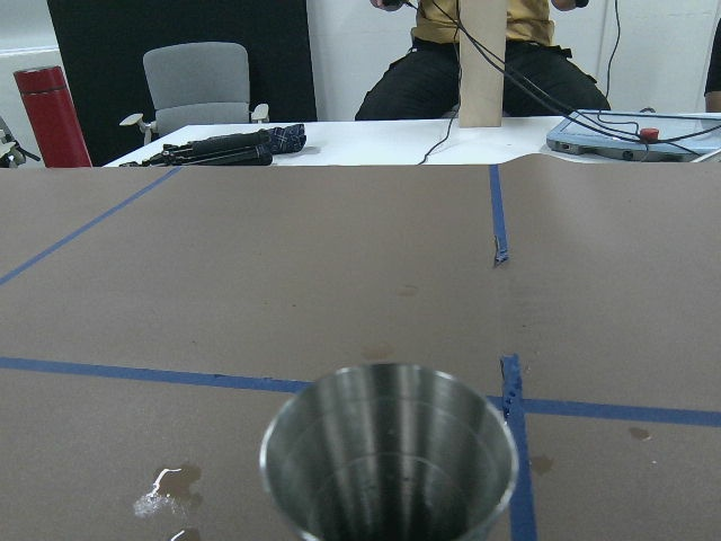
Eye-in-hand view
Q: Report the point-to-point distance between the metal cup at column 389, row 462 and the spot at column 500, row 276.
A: 27.4 cm
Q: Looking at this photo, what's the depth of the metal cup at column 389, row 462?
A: 13.3 cm
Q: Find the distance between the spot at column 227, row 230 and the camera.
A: 49.8 cm
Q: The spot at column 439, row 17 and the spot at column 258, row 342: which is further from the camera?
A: the spot at column 439, row 17
